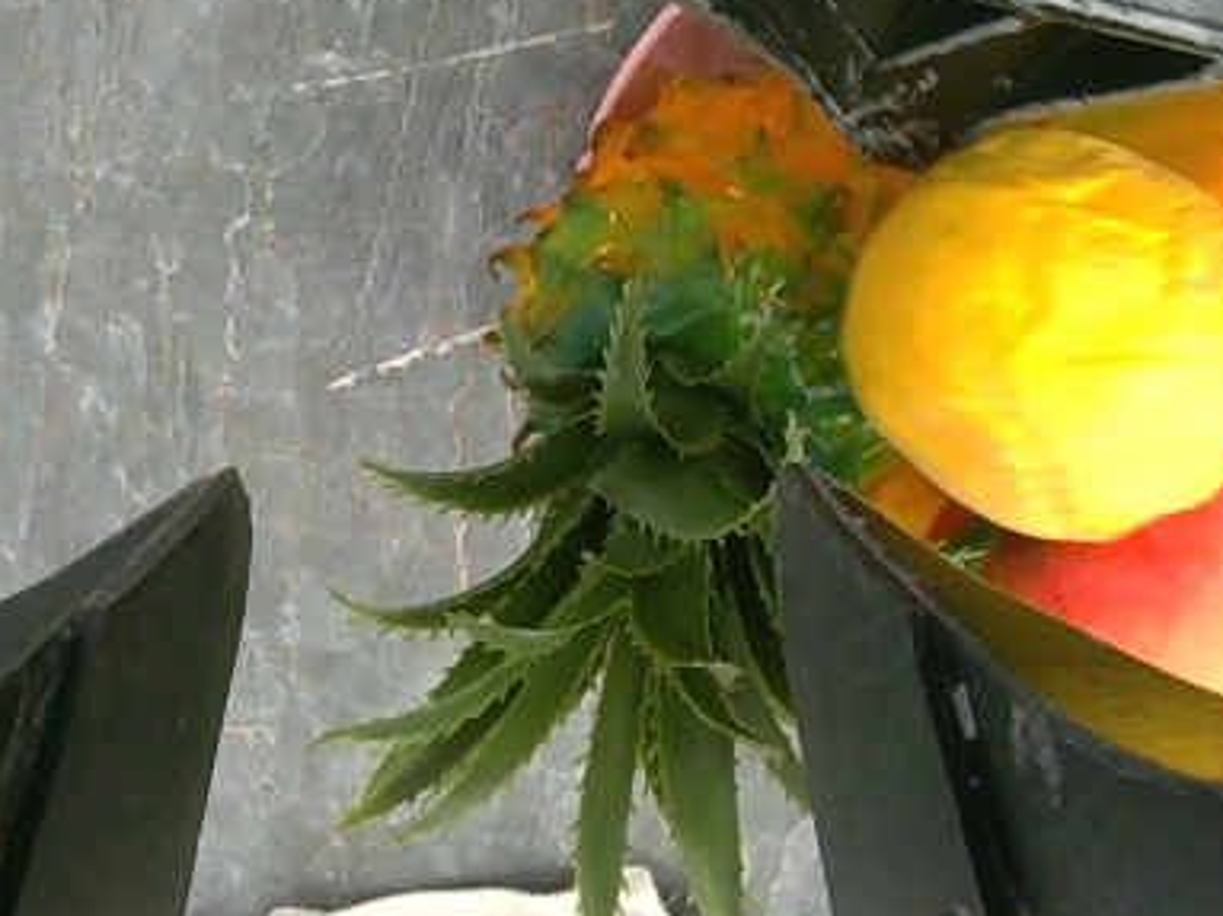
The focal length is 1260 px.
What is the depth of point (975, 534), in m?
0.221
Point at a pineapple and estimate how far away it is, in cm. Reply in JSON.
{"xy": [700, 279], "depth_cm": 22.9}
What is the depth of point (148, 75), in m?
0.362
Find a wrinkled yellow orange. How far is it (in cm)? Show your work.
Position in the image: (1074, 336)
Edges: (951, 493), (1185, 182)
Apparent size = √((1185 − 951)² + (493 − 182)²) = 389 px
Physical size ≈ 5.6 cm
Depth = focal length × physical size ÷ apparent size = 1260 × 5.6 ÷ 389 = 18.1 cm
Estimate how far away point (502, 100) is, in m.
0.341
